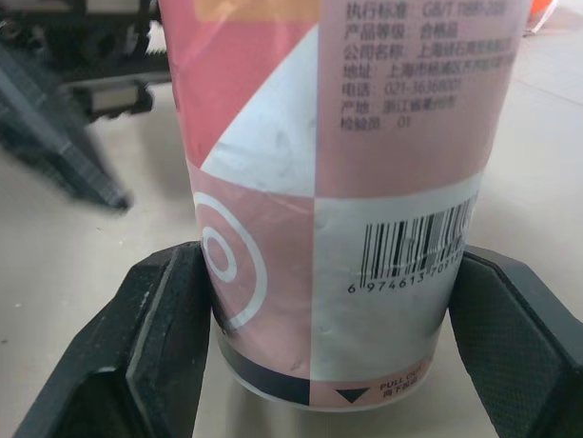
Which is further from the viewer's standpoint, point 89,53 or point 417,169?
point 89,53

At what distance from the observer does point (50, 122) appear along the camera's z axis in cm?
8.1

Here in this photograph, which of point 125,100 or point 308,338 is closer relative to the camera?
point 308,338

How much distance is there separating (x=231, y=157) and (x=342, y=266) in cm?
2.6

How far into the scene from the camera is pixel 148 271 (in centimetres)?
7.4

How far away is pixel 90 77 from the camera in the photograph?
127mm

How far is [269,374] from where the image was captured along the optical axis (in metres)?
0.08

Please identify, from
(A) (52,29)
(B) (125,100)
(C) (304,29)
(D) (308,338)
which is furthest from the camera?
(B) (125,100)

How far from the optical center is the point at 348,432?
0.09m

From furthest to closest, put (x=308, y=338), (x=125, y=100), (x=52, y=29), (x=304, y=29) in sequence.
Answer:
(x=125, y=100) → (x=52, y=29) → (x=308, y=338) → (x=304, y=29)

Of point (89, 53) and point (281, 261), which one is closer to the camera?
point (281, 261)

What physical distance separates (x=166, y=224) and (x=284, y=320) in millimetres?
97

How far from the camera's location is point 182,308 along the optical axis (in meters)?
0.07

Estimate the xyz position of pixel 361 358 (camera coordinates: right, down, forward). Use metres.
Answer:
(0.014, 0.027, 0.074)

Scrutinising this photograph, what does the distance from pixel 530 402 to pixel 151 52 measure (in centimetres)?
15.7

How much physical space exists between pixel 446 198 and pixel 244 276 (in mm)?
38

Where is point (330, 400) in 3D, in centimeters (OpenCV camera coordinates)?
(0.8, 3.8, 7.8)

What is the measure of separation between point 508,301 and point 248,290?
0.157ft

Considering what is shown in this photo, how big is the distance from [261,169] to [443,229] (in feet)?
0.11

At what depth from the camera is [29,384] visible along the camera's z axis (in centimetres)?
10.1

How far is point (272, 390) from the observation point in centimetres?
8.1

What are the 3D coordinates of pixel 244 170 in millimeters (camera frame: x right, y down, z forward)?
(-8, -8, 62)

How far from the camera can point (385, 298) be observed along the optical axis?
68 mm
